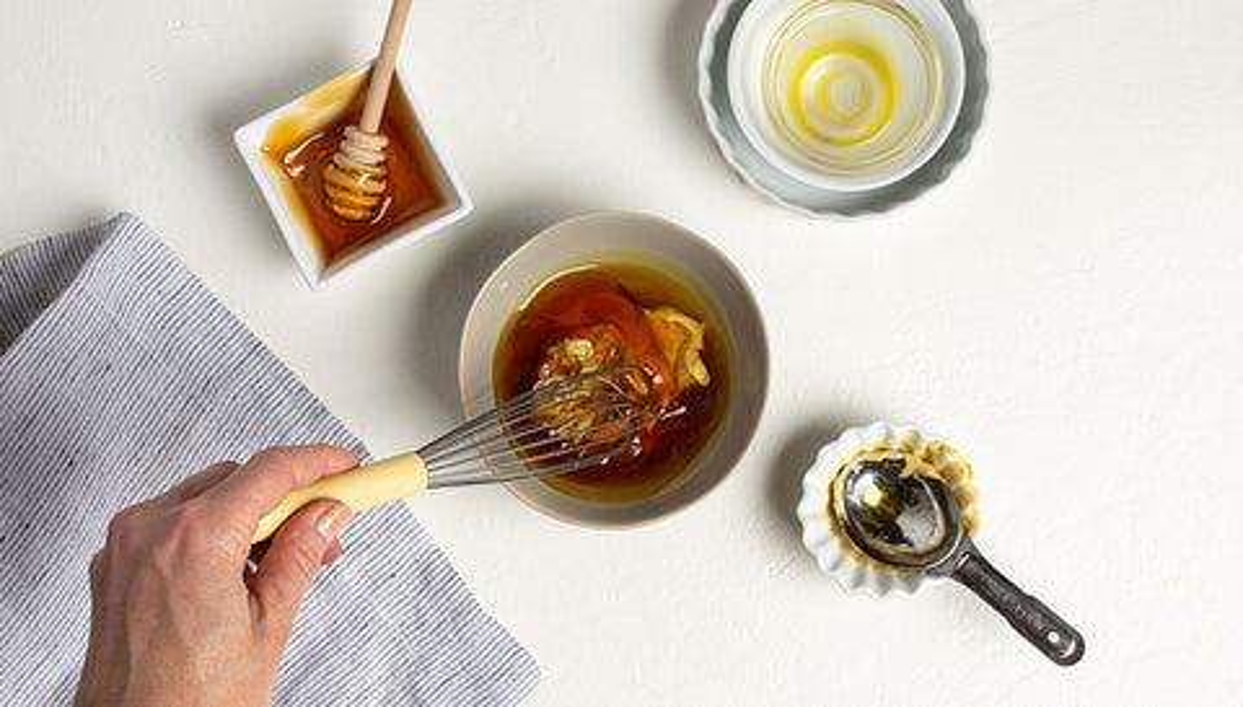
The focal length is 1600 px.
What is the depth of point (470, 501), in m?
0.647
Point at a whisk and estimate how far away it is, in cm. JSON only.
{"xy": [495, 444], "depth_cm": 62.4}
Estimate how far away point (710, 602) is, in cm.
65.2
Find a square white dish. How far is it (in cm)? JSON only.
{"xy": [283, 192], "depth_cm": 61.8}
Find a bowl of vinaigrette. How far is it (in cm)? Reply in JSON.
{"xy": [625, 325], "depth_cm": 63.7}
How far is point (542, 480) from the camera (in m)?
0.618
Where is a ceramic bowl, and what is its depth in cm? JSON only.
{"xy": [684, 273], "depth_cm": 62.9}
